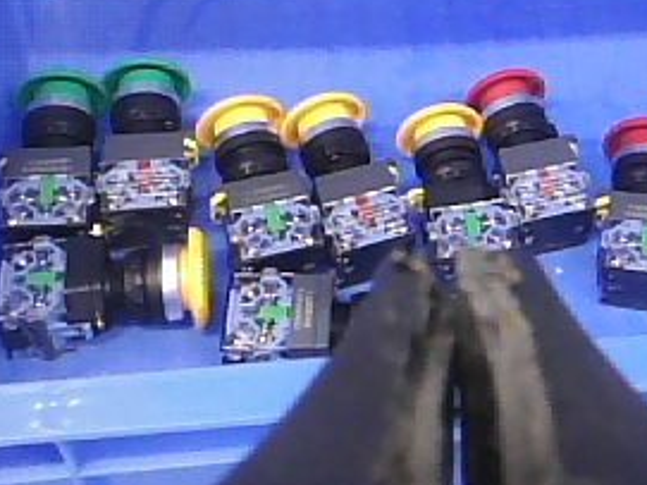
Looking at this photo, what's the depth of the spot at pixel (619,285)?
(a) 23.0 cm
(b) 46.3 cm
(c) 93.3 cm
(b) 46.3 cm
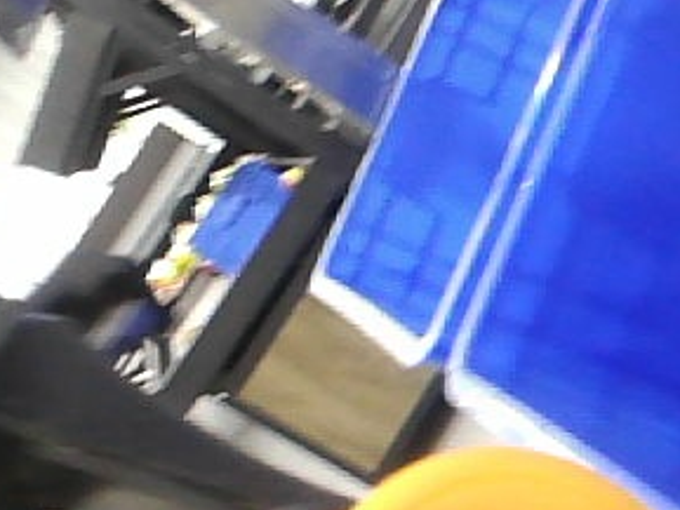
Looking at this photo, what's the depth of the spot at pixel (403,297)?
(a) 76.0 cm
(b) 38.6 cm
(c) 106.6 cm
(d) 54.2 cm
(c) 106.6 cm
